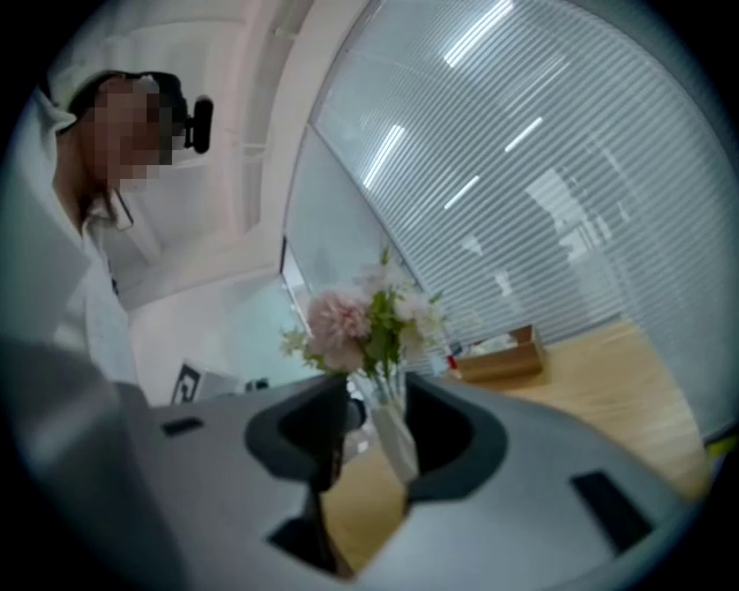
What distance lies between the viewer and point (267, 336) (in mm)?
2003

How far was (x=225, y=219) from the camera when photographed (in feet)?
6.81

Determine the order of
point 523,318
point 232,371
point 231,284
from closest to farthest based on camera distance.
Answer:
1. point 523,318
2. point 232,371
3. point 231,284

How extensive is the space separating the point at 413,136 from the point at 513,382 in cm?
78.8

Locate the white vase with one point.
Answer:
(393, 434)

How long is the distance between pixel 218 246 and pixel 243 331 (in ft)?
4.74

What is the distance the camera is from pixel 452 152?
16.15 inches

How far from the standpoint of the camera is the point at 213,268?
1974 mm

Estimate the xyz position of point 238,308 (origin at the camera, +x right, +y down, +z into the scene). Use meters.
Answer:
(-1.776, 0.229, 1.980)

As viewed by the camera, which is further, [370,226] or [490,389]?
[370,226]

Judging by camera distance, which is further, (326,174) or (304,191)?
(304,191)

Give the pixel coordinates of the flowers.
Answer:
(363, 319)

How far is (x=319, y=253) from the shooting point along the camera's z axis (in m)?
1.21

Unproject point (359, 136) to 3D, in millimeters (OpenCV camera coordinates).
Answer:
(-56, -705, 636)

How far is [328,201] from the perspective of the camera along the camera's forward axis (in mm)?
954

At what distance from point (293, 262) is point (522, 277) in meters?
2.33

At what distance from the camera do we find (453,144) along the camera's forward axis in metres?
0.40

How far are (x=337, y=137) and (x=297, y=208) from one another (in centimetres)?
72.0

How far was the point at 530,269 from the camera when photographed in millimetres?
364
